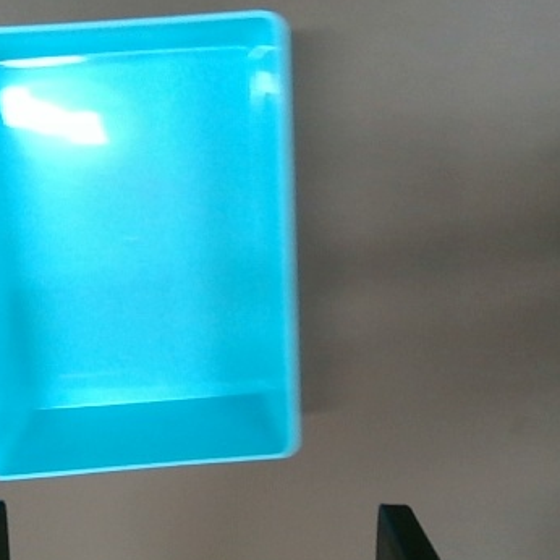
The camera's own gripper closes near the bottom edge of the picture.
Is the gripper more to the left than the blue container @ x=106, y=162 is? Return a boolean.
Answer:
false
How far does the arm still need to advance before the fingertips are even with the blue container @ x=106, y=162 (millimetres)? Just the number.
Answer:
366
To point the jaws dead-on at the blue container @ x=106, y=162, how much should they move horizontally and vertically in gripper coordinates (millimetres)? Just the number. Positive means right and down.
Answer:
[-94, -146]
